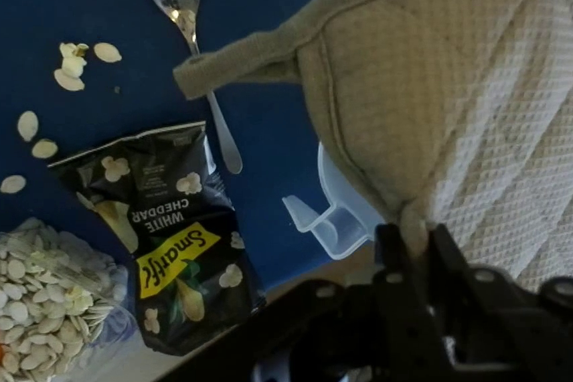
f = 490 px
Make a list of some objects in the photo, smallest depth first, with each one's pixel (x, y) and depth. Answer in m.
white pumpkin seed: [106, 52], 0.352 m
white pumpkin seed: [69, 83], 0.359 m
white pumpkin seed: [27, 124], 0.368 m
white pumpkin seed: [44, 148], 0.377 m
black popcorn bag: [160, 191], 0.378 m
white pumpkin seed: [16, 269], 0.379 m
white pumpkin seed: [17, 310], 0.400 m
white pumpkin seed: [47, 326], 0.416 m

